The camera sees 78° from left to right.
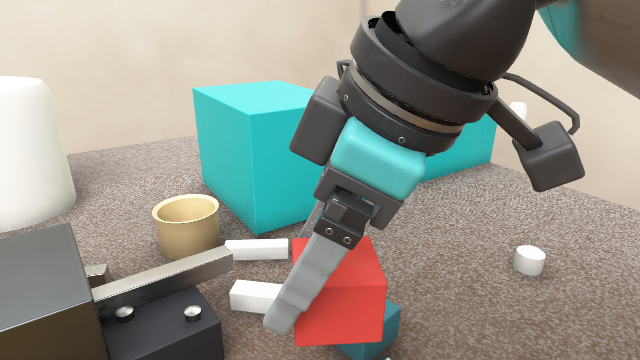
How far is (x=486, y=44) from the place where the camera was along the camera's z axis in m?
0.142

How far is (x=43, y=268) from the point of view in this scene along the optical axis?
0.336 meters

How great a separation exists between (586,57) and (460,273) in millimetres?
417

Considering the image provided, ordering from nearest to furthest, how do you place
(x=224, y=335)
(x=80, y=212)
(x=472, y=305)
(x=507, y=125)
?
1. (x=507, y=125)
2. (x=224, y=335)
3. (x=472, y=305)
4. (x=80, y=212)

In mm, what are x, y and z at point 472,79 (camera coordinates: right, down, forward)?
(61, -40, 159)

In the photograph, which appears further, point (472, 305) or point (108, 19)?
point (108, 19)

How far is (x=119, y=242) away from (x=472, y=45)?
59.8 cm

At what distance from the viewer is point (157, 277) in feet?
1.314

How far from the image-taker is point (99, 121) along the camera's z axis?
1780mm

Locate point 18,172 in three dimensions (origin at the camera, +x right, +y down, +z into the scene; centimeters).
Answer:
(-46.6, -1.2, 61.2)

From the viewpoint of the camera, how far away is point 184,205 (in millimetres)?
609

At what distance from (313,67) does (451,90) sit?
2.247m

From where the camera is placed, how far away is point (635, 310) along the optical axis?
47.0 centimetres

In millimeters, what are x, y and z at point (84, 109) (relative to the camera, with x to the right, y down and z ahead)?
(-1031, -309, 1733)

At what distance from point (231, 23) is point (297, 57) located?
419 millimetres

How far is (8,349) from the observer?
276mm

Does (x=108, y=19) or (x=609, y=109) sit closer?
(x=609, y=109)

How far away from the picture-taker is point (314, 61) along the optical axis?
2.301m

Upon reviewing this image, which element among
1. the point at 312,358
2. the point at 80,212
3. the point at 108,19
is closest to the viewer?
the point at 312,358

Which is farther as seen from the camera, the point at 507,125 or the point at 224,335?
the point at 224,335

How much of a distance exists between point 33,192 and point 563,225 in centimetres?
86.8

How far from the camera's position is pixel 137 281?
39.4cm

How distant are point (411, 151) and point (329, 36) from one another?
2281 millimetres
